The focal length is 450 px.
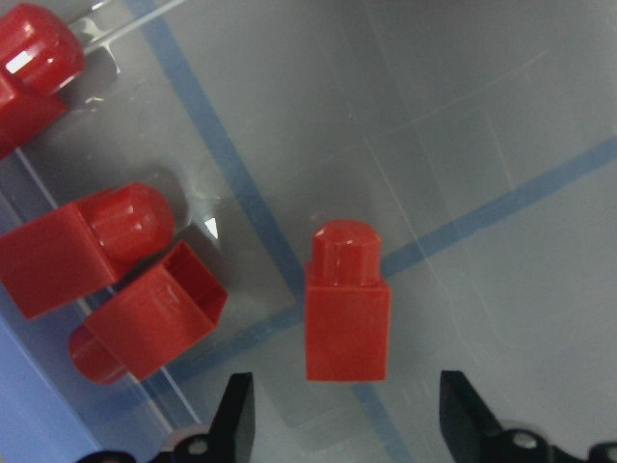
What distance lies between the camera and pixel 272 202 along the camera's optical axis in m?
0.188

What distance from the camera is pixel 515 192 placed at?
194 millimetres

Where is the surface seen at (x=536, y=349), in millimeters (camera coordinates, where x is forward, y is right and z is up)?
(213, 108, -56)

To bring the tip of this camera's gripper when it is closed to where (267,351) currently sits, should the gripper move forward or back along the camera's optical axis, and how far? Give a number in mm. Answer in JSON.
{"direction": "forward", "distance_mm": 44}

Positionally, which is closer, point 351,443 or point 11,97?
point 11,97

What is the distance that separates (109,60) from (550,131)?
0.593ft

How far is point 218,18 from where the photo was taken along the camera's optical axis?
170 mm

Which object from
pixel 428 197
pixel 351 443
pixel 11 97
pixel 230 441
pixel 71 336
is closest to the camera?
pixel 230 441

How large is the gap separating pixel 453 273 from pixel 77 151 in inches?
6.56

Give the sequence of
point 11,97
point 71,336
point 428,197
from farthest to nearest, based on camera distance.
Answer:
point 428,197 > point 71,336 > point 11,97

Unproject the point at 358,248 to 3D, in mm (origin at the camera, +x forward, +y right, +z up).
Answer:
(159, 17, -5)

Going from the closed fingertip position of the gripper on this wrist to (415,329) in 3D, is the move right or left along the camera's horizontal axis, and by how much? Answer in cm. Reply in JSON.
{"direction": "right", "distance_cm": 3.6}

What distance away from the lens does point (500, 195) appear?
0.194m

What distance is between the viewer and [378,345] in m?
0.162

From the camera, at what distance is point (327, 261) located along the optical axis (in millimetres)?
161

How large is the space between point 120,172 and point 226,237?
0.163 ft

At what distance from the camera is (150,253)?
0.541 feet

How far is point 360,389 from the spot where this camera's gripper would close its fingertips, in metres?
0.056

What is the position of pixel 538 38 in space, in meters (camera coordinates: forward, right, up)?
(0.179, 0.091, 0.078)

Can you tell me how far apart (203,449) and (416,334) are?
0.411 feet

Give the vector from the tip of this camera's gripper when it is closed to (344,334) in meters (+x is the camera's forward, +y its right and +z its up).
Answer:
(0.000, 0.000, 0.021)

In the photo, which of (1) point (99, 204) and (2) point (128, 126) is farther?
(2) point (128, 126)

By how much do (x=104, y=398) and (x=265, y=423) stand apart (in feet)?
0.242

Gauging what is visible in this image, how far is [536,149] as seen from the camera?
190 millimetres

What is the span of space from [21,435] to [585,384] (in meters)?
0.241

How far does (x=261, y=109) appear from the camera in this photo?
0.587ft
